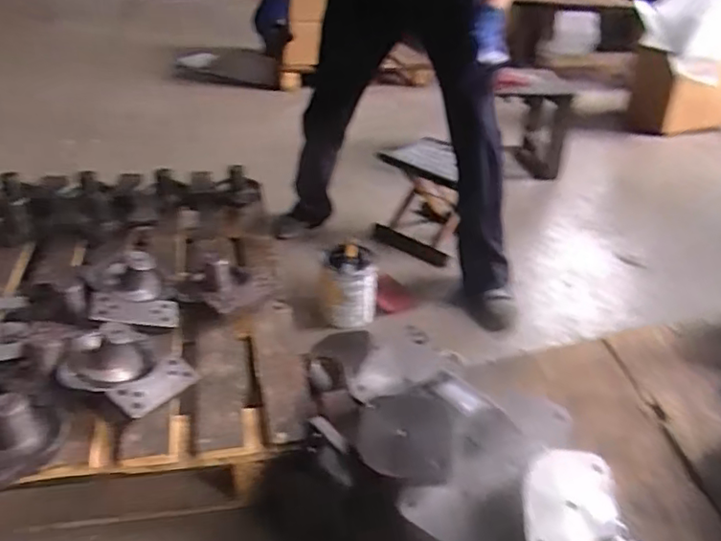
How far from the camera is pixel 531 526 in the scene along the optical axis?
72.3cm

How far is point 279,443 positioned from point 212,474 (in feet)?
0.518

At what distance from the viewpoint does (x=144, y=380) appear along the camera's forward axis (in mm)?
962

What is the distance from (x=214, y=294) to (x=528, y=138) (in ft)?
5.689

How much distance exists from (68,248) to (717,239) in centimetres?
201.2

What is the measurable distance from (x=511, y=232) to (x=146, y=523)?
1.243 meters

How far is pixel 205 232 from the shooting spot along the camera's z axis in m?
1.677

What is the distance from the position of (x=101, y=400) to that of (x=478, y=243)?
938 mm

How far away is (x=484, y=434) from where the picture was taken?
82.0 centimetres

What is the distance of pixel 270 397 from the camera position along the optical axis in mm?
1007

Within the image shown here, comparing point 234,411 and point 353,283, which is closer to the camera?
point 234,411

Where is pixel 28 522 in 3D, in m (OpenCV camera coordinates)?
(-0.516, 0.391, 0.922)

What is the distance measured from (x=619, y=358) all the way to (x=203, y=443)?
0.711m

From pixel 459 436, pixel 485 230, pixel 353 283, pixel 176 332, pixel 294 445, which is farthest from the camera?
pixel 485 230

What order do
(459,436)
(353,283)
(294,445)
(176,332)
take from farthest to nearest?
(353,283)
(176,332)
(294,445)
(459,436)

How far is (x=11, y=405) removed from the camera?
85.0 centimetres

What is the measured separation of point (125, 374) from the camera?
3.205 ft

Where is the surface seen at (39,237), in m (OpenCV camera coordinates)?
(-0.768, -0.078, 1.441)

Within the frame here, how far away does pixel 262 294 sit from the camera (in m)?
1.205

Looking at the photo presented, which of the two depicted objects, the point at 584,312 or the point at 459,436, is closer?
the point at 459,436

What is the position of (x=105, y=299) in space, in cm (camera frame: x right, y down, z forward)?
(-47.2, 5.4, 111.5)

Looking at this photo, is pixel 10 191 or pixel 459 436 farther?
pixel 10 191

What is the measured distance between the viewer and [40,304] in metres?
1.173
